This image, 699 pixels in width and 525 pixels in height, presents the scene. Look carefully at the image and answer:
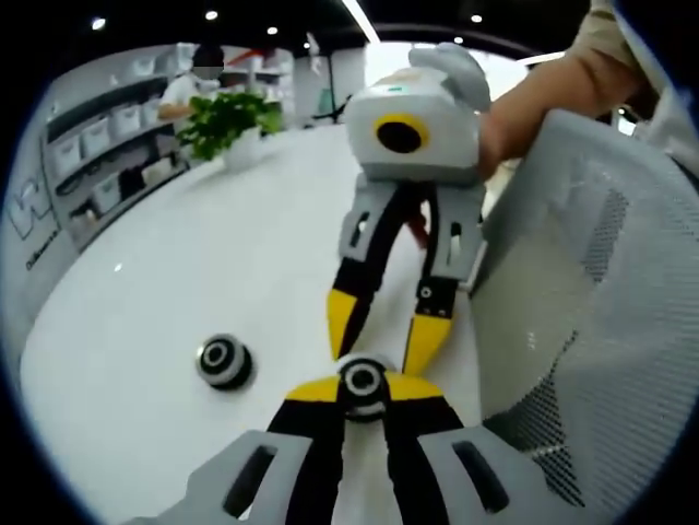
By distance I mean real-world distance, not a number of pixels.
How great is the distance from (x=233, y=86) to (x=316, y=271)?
11.184 feet

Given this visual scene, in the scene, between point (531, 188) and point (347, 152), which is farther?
point (347, 152)

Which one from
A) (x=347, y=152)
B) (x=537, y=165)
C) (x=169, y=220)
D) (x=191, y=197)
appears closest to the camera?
(x=537, y=165)

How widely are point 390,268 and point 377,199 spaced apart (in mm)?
89

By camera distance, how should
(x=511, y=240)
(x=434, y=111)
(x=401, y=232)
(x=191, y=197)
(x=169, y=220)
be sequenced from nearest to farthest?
(x=434, y=111) < (x=511, y=240) < (x=401, y=232) < (x=169, y=220) < (x=191, y=197)

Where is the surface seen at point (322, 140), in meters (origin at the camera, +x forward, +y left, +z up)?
(0.883, 0.146, 0.551)

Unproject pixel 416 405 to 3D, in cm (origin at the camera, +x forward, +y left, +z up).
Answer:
(7.5, -2.2, -5.1)

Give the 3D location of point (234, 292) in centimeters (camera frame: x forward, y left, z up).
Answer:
(21.0, 12.3, -2.3)

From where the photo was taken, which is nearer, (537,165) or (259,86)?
(537,165)

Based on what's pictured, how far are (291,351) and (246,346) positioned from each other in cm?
4.0

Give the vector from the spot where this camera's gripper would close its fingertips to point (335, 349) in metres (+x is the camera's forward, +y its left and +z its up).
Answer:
(0.028, 0.017, 0.007)

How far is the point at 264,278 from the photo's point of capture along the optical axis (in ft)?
0.737

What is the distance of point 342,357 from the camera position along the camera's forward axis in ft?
0.483

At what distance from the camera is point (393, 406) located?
77 mm

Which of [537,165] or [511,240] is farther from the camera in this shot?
[511,240]

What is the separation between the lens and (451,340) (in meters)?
0.158

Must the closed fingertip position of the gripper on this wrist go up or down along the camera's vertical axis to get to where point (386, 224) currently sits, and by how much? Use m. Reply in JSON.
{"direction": "up", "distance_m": 0.088}

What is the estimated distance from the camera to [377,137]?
10.3cm

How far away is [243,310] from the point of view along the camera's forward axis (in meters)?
0.193

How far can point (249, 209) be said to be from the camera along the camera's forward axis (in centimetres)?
36.5

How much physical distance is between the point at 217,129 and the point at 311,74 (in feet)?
14.648

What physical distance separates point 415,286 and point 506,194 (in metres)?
0.133

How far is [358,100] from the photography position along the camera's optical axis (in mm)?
91

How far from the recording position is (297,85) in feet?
11.504

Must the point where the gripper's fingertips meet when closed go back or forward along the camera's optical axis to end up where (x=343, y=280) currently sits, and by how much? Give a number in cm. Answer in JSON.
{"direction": "forward", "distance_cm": 3.1}

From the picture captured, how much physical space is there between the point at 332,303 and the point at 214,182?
67.0 centimetres

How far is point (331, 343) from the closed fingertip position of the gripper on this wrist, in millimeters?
37
